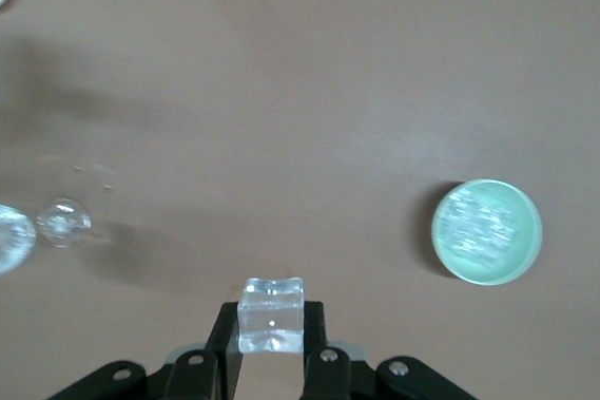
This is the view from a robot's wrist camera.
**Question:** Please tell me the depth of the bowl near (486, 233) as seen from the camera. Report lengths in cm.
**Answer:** 54.9 cm

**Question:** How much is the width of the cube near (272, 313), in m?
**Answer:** 0.024 m

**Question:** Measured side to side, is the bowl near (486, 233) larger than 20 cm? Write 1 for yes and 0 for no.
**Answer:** 0

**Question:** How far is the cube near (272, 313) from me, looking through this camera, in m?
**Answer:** 0.145 m

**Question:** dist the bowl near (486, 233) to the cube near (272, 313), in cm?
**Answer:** 48.3 cm

